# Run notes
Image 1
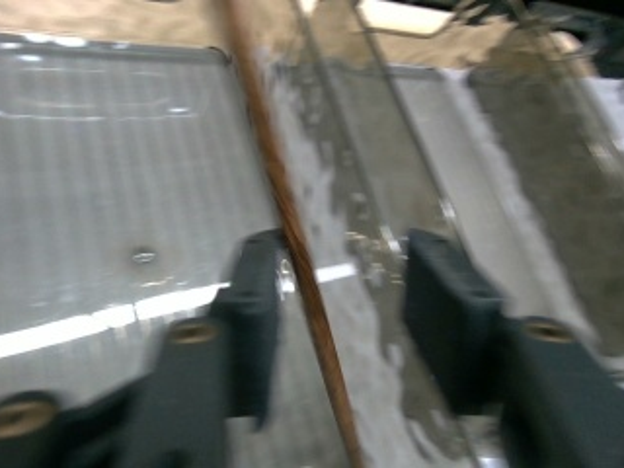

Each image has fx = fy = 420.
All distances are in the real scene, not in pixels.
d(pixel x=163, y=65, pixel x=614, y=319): 31.7 cm
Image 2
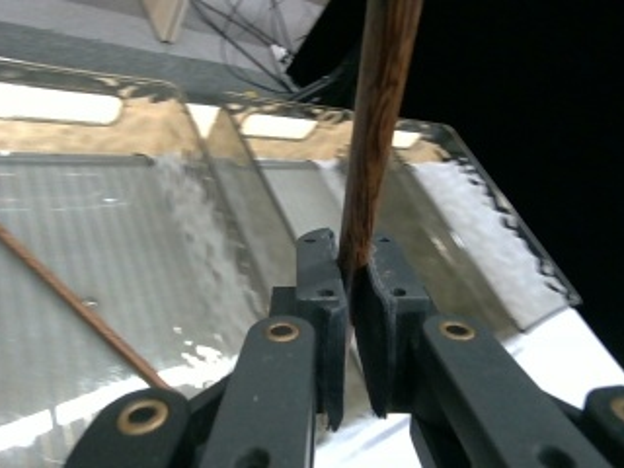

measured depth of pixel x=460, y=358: 6.3 cm
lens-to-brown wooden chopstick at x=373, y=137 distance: 7.3 cm
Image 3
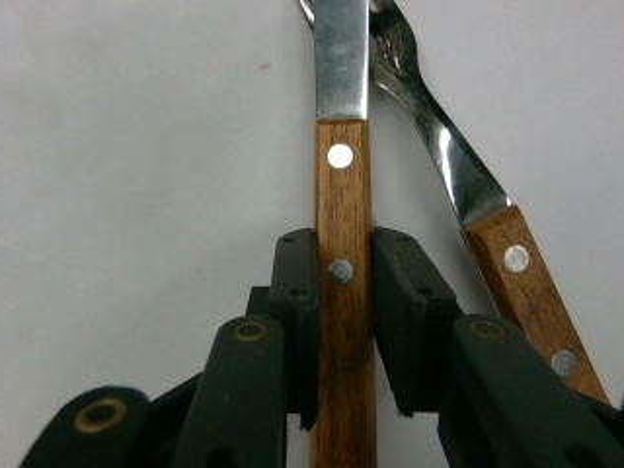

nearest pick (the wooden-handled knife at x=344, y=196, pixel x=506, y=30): The wooden-handled knife at x=344, y=196
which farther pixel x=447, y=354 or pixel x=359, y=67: Pixel x=359, y=67
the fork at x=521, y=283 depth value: 9.7 cm
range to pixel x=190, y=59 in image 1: 25.0 cm
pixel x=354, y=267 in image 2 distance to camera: 9.3 cm
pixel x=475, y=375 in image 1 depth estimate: 7.6 cm
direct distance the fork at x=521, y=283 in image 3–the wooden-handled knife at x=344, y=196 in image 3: 4.6 cm
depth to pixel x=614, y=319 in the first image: 26.8 cm
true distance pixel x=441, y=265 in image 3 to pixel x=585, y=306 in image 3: 4.0 cm
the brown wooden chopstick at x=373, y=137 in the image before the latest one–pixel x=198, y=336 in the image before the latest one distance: 24.4 cm
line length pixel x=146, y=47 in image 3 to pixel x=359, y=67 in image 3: 6.5 cm
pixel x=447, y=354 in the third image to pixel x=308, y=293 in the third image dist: 2.5 cm
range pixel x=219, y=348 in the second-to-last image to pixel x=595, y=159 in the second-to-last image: 113.8 cm
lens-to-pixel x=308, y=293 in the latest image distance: 7.2 cm
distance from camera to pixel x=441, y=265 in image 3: 11.4 cm
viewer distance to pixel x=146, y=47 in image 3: 11.9 cm
